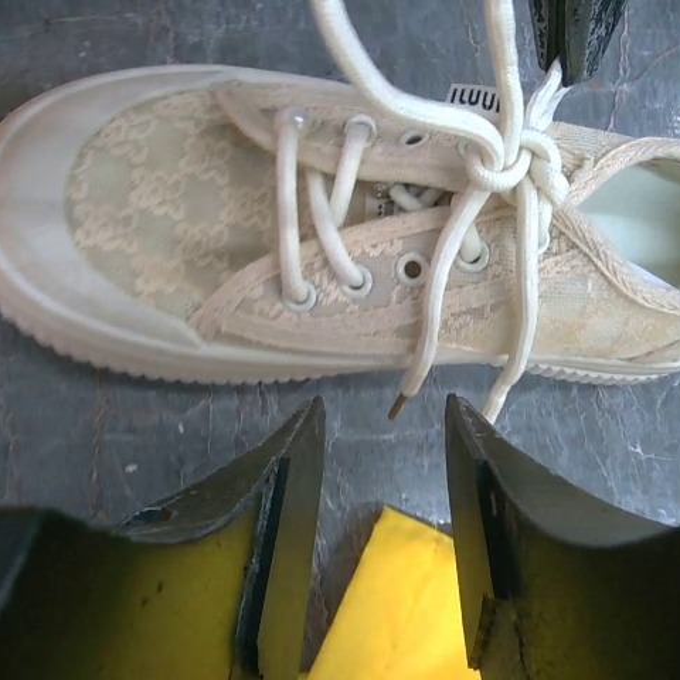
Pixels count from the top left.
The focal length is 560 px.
Measured from the fingertips, the shoe at 176,223 is 3.1 in away.
